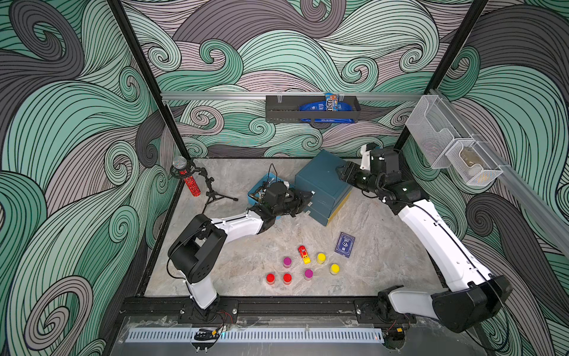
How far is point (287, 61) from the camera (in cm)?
87.5
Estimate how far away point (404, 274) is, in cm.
83.3
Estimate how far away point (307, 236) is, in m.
0.935
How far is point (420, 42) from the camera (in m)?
0.817
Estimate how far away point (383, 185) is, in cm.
54.6
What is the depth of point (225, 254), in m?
0.880
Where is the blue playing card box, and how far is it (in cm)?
(345, 243), 89.1 cm
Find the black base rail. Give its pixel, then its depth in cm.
(222, 310), 73.7 cm
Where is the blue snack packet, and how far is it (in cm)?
(316, 105), 94.1 cm
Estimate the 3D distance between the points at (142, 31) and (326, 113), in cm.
75.8
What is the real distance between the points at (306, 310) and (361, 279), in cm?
23.9
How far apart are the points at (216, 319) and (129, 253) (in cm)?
40.4
